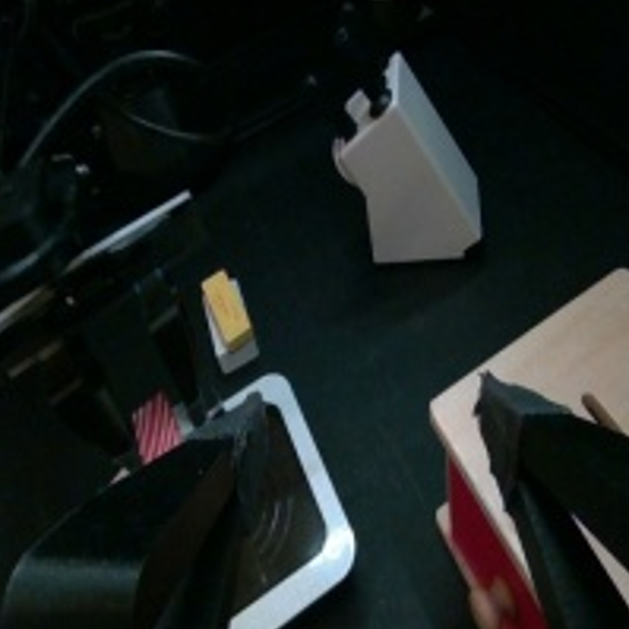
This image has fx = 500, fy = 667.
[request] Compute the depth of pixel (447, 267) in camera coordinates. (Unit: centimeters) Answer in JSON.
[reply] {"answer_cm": 48.3}
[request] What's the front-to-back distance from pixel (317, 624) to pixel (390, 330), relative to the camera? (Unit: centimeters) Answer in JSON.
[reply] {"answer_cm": 12.6}
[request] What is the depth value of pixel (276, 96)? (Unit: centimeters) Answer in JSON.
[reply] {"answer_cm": 72.0}
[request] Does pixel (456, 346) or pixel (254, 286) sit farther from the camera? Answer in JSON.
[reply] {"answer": "pixel (254, 286)"}
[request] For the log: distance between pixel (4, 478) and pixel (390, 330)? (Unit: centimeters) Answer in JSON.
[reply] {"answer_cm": 37.1}
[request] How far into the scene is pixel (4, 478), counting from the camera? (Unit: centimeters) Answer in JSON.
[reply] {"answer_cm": 47.1}
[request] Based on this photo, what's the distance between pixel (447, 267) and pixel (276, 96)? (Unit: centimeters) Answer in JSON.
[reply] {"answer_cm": 35.8}
